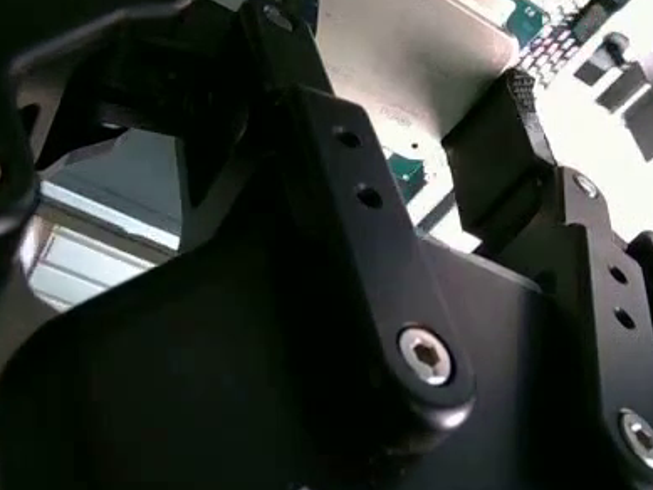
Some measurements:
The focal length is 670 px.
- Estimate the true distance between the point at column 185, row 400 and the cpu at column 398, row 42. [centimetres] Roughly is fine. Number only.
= 11
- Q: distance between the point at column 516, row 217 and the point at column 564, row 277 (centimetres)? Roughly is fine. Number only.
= 3
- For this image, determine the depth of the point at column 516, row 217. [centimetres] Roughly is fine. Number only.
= 13
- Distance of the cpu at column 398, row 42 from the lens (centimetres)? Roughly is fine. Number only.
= 15
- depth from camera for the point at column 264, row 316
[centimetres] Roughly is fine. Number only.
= 7
